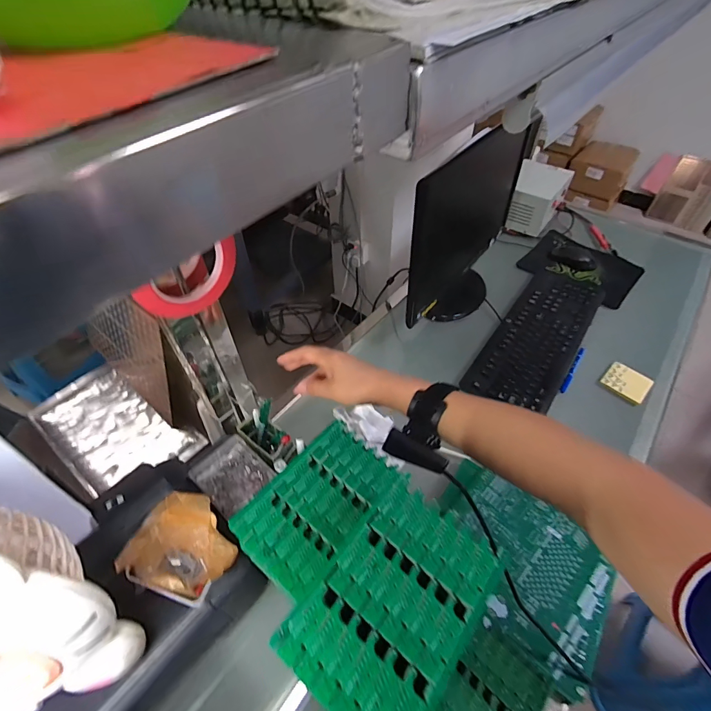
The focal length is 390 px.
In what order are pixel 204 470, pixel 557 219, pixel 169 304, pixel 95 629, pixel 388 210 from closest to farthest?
pixel 95 629
pixel 169 304
pixel 204 470
pixel 557 219
pixel 388 210

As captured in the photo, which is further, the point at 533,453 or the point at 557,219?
the point at 557,219

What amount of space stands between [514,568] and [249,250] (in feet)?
5.03

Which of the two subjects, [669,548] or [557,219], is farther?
[557,219]

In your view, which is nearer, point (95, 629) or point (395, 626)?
point (395, 626)

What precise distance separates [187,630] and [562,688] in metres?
0.44

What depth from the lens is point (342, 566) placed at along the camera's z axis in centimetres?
24.3

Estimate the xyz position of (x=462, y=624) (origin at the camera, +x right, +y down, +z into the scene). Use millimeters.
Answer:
(62, 156, 225)

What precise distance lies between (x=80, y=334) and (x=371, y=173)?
1.20 metres

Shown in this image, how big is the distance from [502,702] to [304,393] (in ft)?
1.13

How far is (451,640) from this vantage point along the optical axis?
0.22m

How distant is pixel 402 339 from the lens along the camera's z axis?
1.01 metres

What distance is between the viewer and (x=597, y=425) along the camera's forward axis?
72.2 centimetres

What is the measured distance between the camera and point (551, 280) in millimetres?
937

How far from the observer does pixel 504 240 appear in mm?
1109

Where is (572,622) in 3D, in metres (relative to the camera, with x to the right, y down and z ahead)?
(0.281, 0.346, 0.500)

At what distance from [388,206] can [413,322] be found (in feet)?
2.55

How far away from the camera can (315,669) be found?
0.689 feet

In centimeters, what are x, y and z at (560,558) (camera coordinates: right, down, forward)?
(28.9, 28.6, 54.5)

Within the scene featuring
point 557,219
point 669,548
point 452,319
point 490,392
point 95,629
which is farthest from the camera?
point 557,219

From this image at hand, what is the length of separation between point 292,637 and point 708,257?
1.37 meters

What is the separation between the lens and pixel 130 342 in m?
1.24

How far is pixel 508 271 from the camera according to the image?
1.02m
